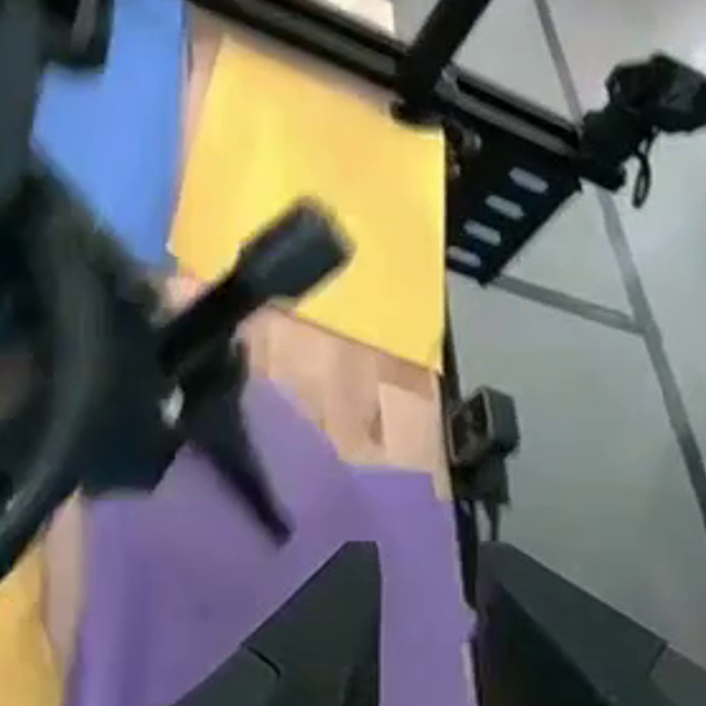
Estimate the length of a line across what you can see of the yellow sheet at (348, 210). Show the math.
True size ≈ 23.0 cm
Endpoints: (192, 148), (442, 248)
Size in the image = sqrt((442 - 192)^2 + (248 - 148)^2) = 269 px
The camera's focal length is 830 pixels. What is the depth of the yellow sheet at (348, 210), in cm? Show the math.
Depth = focal length * true size / size in the image = 830 * 23.0 / 269 = 71.0 cm
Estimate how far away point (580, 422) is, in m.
2.00
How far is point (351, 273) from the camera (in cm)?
65.4
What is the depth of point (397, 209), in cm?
72.8
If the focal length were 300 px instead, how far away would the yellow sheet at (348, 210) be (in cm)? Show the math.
Depth = focal length * true size / size in the image = 300 * 23.0 / 269 = 25.7 cm
